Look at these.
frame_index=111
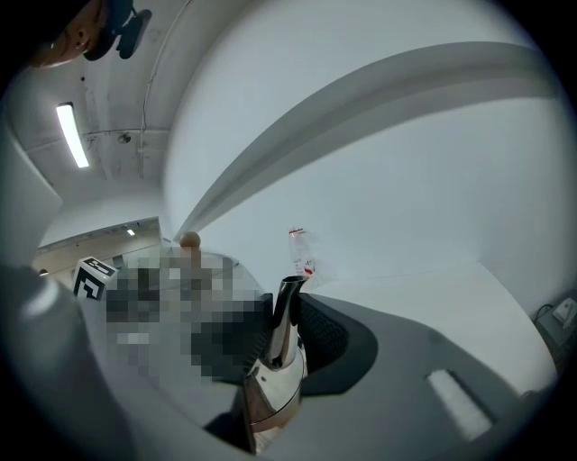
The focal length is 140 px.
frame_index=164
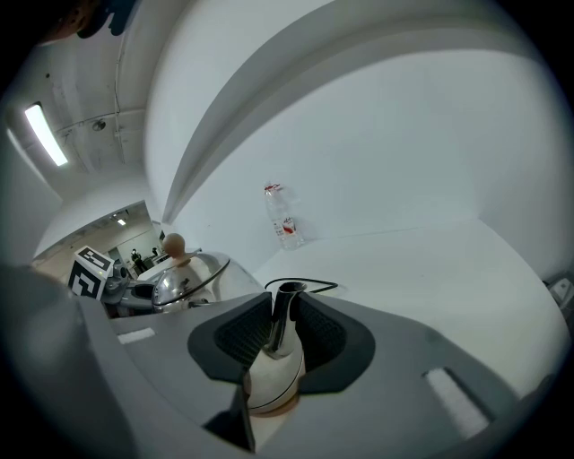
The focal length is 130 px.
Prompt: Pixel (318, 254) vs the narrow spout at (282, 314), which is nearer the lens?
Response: the narrow spout at (282, 314)

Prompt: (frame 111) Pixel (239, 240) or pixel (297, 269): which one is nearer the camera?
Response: pixel (297, 269)

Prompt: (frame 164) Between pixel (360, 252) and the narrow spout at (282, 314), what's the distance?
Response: 0.378 m

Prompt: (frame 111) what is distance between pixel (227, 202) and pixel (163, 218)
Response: 2.852 m

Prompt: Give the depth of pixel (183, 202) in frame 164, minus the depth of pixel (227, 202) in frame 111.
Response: 0.375 m

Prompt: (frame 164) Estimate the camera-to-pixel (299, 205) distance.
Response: 0.575 m

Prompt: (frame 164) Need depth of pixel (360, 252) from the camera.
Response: 0.392 m

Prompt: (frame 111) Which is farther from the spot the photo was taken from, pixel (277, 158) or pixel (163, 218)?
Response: pixel (163, 218)

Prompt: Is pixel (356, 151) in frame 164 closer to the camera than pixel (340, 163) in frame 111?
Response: yes

